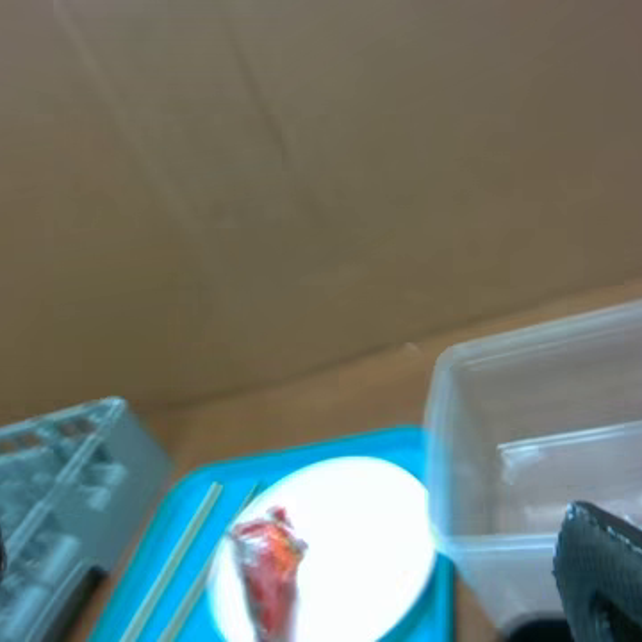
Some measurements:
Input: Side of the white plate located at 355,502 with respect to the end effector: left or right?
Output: The white plate located at 355,502? right.
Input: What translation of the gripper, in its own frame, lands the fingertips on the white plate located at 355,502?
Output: Go 0.063 m to the right, 0.263 m down and 0.298 m forward.
